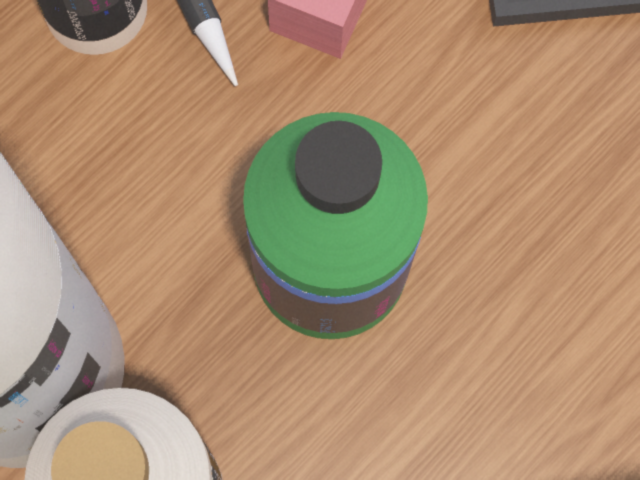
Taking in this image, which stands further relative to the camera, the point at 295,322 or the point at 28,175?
the point at 28,175

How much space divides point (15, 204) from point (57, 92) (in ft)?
0.843

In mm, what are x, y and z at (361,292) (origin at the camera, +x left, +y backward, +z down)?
(-16, -496, 20)

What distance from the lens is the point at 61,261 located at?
430mm

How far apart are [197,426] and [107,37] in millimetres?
181

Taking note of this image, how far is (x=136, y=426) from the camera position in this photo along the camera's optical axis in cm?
44.6

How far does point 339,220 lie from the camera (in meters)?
0.464

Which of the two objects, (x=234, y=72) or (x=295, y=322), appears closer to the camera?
(x=295, y=322)

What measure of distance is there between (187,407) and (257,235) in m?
0.118

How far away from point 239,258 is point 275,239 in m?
0.111

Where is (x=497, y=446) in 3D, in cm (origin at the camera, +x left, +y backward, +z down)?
(-7.7, -56.7, 8.9)

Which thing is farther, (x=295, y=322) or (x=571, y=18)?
(x=571, y=18)

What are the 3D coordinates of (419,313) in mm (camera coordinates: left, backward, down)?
(-44, -582, 33)

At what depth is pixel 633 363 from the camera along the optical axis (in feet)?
1.895

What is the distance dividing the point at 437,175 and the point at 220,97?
0.350 ft

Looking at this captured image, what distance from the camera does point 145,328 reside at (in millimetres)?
579

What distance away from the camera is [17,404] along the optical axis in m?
0.439

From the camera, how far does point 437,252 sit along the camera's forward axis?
590 millimetres

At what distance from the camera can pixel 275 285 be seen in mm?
516

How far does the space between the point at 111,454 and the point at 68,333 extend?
4.8cm

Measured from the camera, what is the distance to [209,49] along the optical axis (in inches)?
23.79
